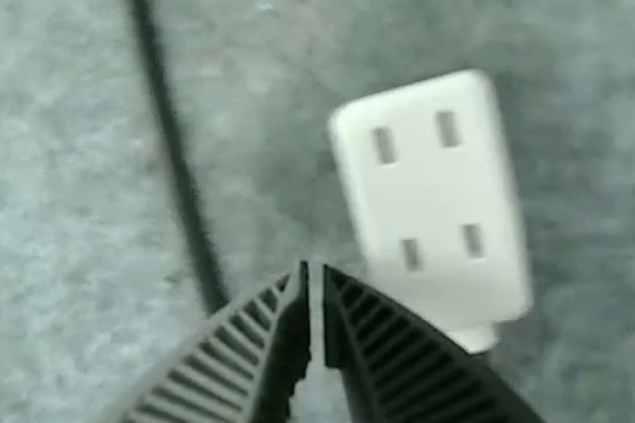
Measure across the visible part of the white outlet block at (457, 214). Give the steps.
Real size ≈ 3.1 cm
Edge pixels: (358, 239), (517, 199)
Size in the image = √((517 − 358)² + (239 − 199)²) = 164 px
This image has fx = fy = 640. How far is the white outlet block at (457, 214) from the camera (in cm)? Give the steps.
Distance from the camera = focal length × real size ÷ size in the image = 640 × 3.1 ÷ 164 = 12.1 cm
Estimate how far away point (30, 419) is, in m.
0.155
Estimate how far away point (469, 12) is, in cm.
13.9
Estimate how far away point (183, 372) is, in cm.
9.2
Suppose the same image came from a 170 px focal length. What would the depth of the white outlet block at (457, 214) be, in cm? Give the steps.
Distance from the camera = focal length × real size ÷ size in the image = 170 × 3.1 ÷ 164 = 3.2 cm
